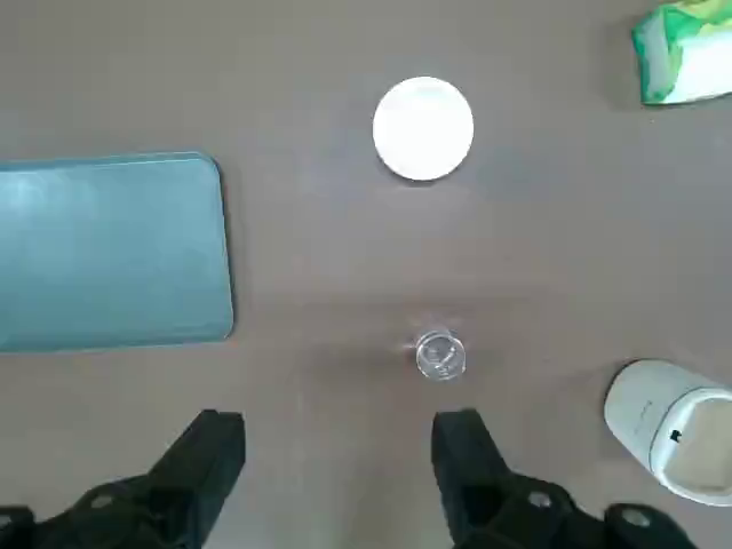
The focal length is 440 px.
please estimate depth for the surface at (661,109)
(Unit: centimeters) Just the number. 56.4
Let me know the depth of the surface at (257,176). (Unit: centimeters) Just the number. 57.3
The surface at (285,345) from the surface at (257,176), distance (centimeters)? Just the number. 22.9
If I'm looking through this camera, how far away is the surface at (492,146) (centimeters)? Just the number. 57.0
